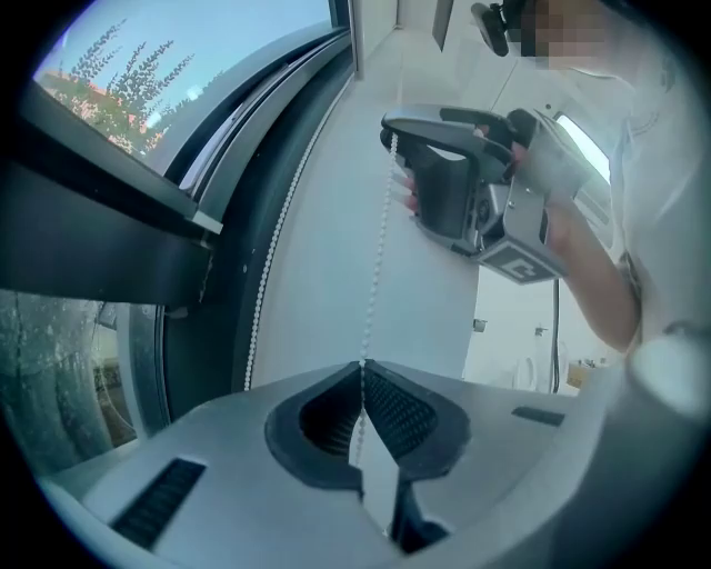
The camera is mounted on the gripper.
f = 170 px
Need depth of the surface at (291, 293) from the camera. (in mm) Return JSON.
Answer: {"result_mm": 169}
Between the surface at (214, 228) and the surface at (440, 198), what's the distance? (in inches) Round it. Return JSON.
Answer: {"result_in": 8}
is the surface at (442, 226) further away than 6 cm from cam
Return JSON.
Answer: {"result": true}
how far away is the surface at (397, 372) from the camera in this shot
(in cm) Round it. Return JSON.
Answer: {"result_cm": 9}
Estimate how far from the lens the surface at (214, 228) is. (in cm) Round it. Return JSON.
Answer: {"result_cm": 12}
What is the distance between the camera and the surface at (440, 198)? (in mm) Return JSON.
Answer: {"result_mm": 130}
